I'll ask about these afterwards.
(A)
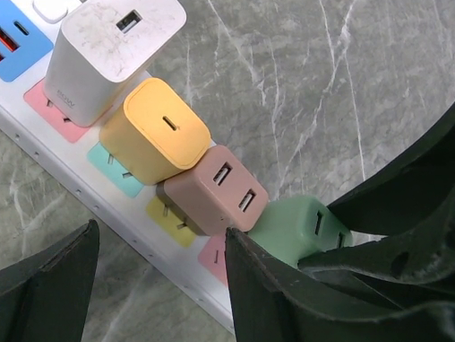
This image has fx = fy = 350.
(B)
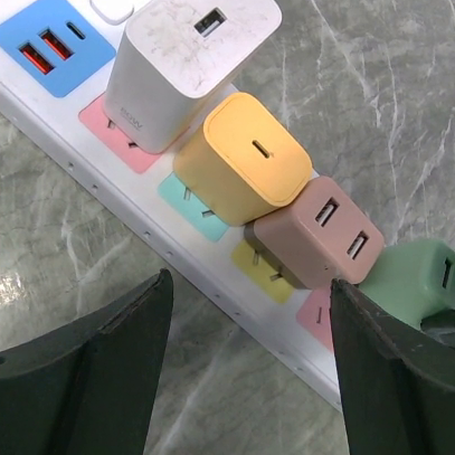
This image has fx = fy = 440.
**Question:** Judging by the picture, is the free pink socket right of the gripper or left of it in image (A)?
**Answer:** Left.

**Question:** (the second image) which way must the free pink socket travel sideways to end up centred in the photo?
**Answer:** Right.

